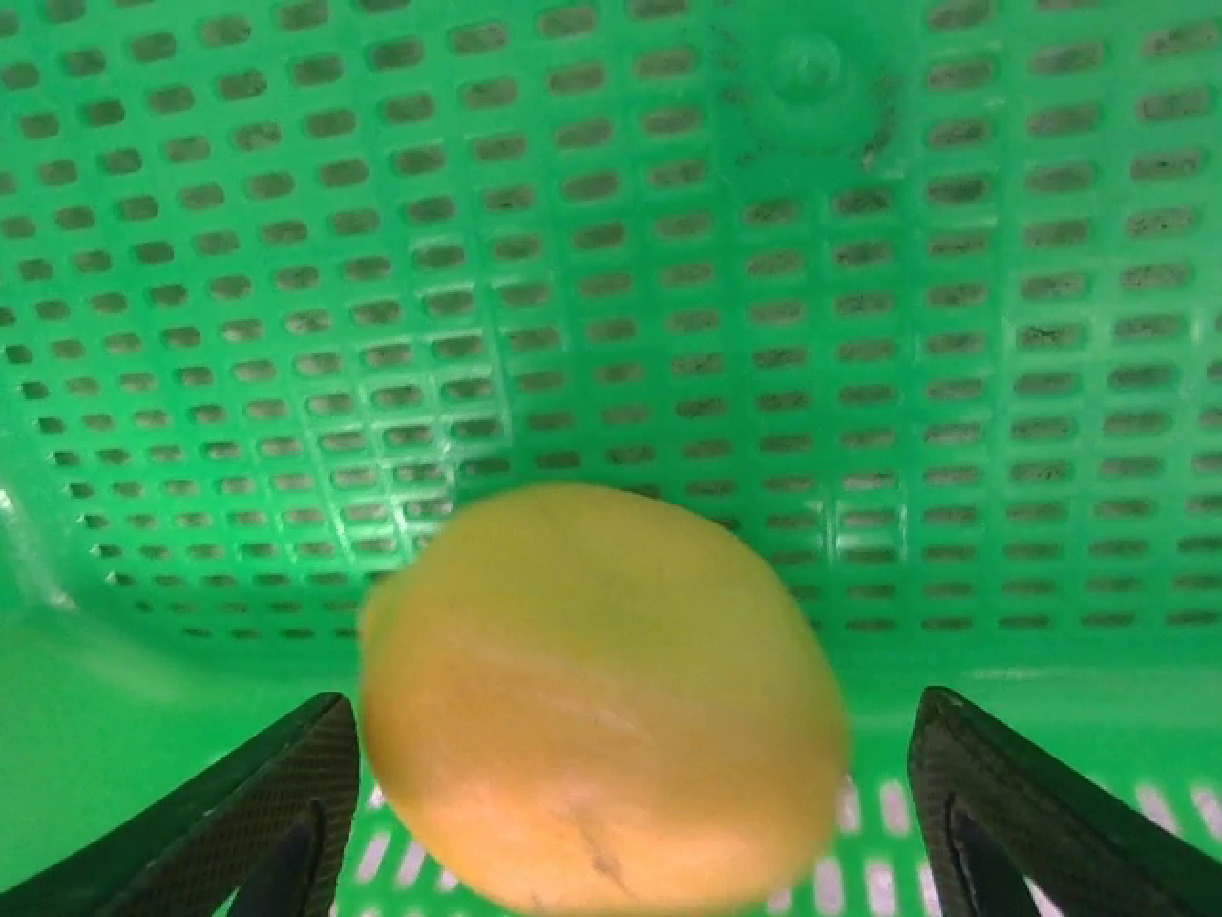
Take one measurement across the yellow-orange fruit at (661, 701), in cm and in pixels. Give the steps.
Physical size ≈ 6.3 cm
Endpoints: (361, 701), (842, 701)
Size in the image = 842 - 361 = 481 px
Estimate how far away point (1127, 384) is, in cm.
10.0
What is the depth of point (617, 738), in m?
0.085
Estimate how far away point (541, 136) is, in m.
0.100
